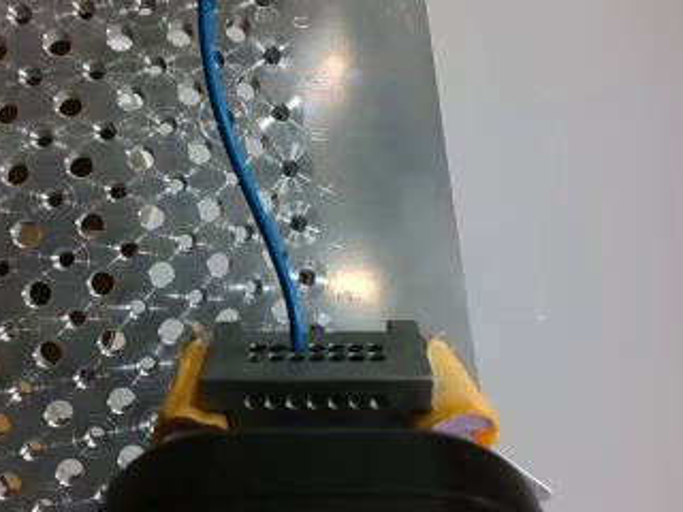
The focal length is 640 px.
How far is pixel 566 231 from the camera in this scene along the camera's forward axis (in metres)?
0.274

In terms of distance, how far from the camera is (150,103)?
0.712 feet

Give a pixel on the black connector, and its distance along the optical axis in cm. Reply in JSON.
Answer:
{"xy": [316, 374], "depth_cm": 10.7}

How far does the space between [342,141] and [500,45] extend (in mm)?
78

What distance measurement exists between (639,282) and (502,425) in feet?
0.281

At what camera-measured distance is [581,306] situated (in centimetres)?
27.8

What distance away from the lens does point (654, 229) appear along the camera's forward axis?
285mm

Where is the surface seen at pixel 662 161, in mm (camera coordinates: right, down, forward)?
(136, -40, 284)

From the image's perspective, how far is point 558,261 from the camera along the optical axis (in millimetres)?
274

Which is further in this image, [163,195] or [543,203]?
[543,203]

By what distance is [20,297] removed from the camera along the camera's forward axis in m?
0.205

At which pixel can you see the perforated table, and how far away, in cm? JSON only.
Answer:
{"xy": [11, 214], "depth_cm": 20.4}

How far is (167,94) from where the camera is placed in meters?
0.219

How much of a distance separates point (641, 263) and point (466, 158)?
0.093 meters

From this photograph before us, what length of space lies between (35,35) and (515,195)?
18.6 centimetres

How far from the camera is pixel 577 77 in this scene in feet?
0.890

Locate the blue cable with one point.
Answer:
(246,186)

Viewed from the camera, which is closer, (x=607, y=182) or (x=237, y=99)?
(x=237, y=99)

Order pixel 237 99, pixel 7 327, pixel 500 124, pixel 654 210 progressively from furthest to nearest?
pixel 654 210, pixel 500 124, pixel 237 99, pixel 7 327

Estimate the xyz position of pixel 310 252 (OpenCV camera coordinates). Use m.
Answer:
(-0.011, -0.001, 0.233)
